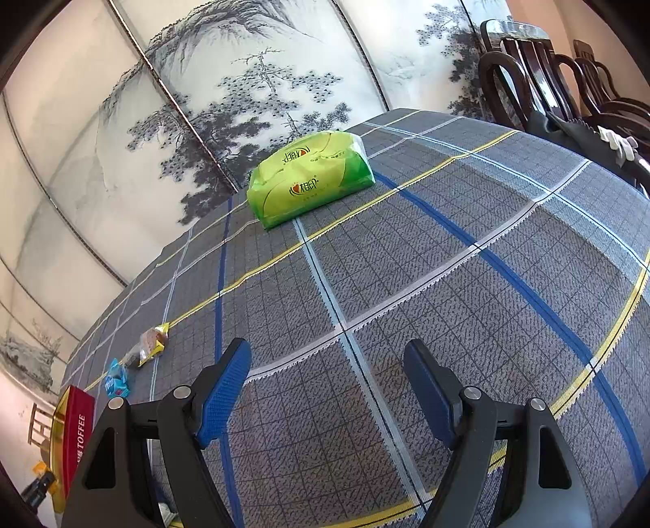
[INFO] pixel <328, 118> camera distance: 22.5 in.
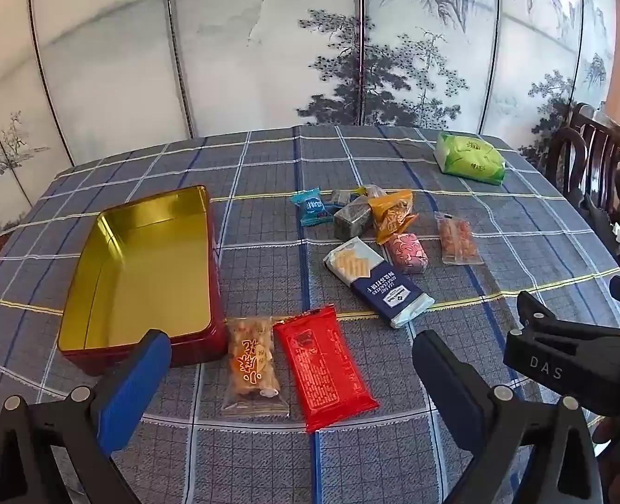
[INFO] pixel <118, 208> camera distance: 13.8 in.
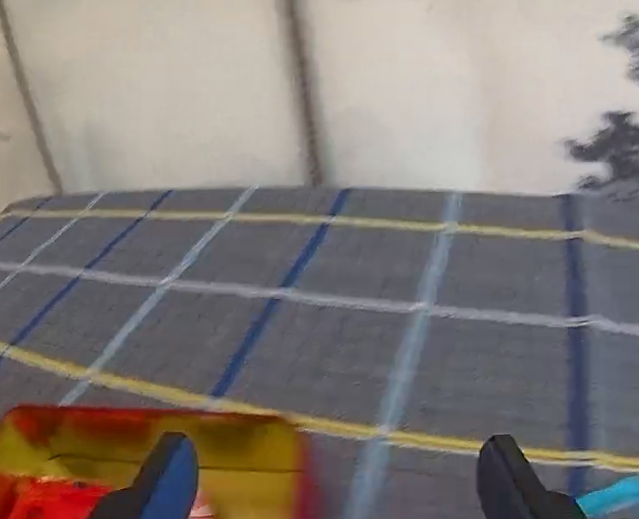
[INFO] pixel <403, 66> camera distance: 22.9 in.
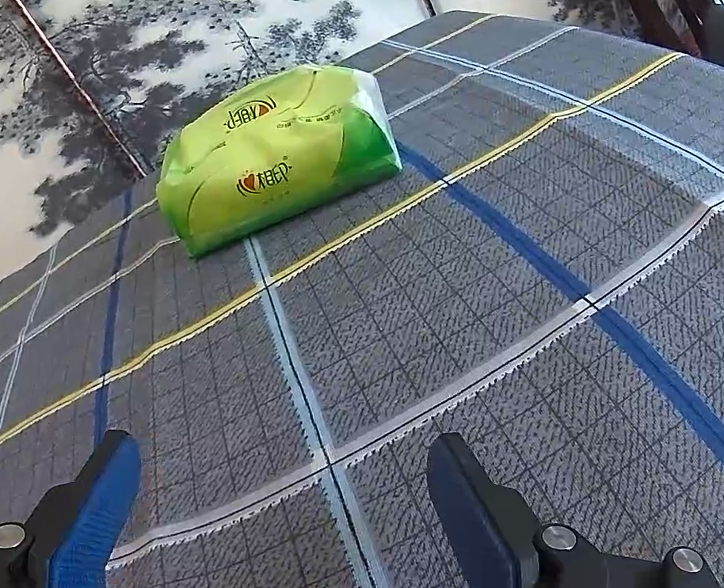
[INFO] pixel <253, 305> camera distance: 9.1 in.
